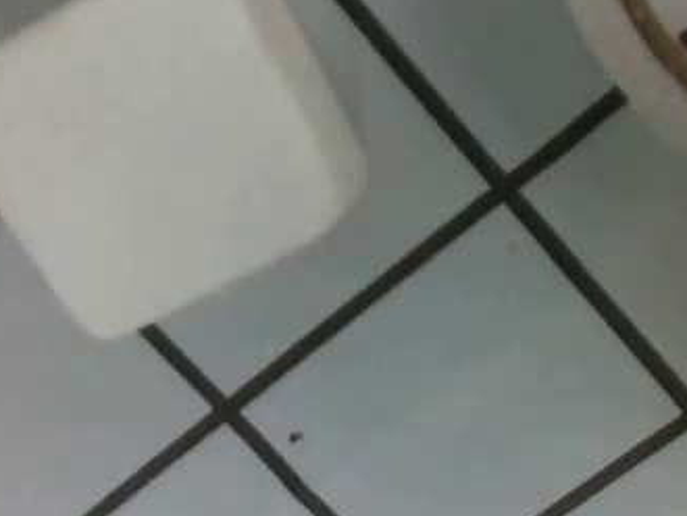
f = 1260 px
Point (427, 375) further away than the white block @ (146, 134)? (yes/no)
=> yes
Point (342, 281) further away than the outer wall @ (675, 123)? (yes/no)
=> yes
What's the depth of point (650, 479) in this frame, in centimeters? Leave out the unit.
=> 16.8
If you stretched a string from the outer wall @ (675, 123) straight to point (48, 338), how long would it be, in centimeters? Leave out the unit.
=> 8.8
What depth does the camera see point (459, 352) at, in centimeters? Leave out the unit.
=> 16.6
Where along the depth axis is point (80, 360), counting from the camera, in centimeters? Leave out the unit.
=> 17.3
